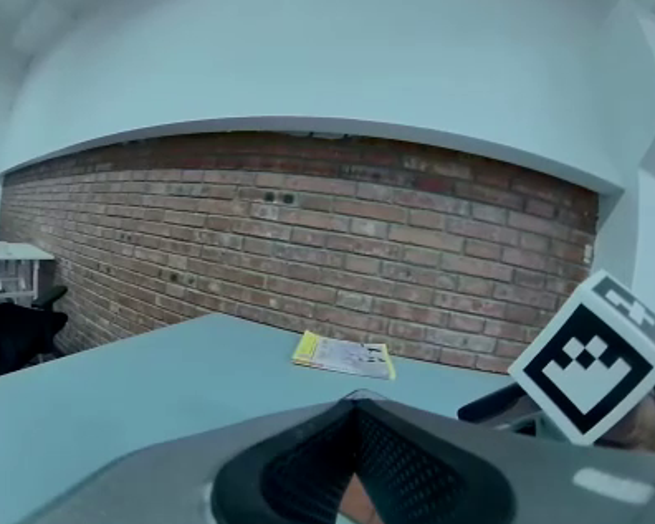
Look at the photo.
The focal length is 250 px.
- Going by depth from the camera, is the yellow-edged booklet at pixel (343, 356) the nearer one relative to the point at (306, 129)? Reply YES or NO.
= YES
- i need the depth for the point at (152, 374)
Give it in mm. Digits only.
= 421
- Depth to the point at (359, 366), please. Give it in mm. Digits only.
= 598
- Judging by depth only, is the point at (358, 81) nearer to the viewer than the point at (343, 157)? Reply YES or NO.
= YES
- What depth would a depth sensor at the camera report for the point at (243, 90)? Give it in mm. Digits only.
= 739
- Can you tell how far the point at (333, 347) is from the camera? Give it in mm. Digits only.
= 690
